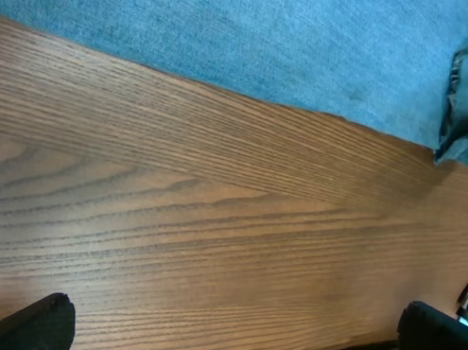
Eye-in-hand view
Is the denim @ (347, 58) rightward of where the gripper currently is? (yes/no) Yes
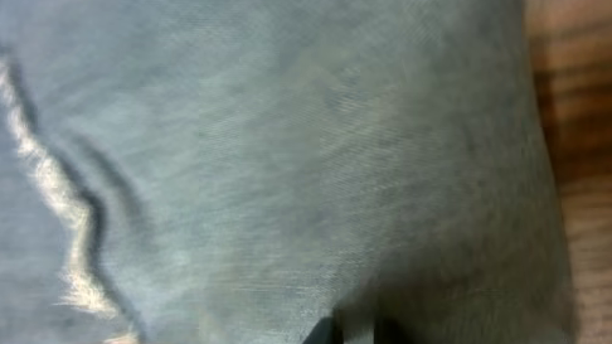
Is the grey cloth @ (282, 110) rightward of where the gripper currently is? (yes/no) No
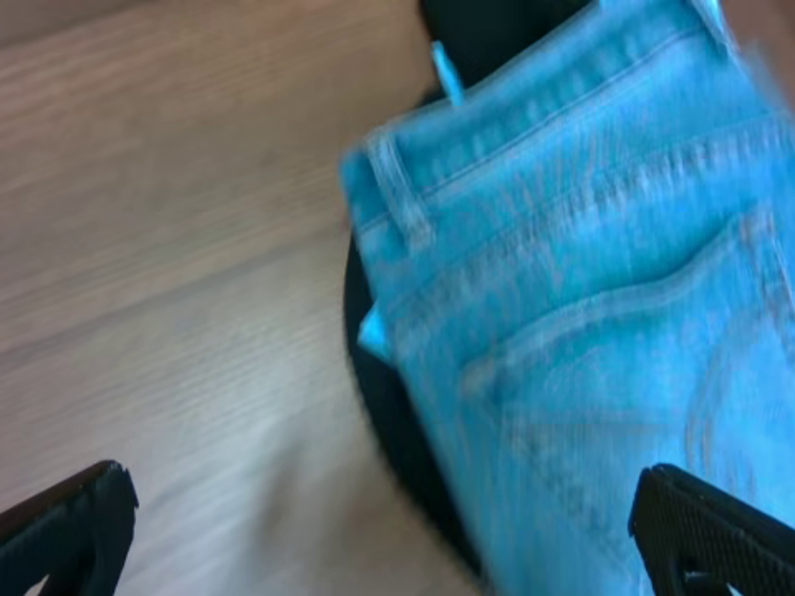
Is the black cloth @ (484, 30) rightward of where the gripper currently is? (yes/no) Yes
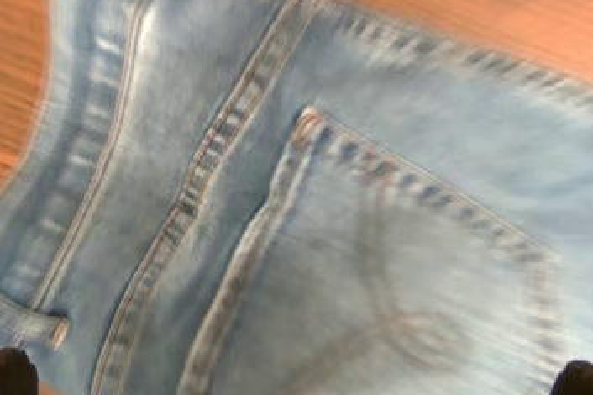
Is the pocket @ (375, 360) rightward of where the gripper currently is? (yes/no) Yes
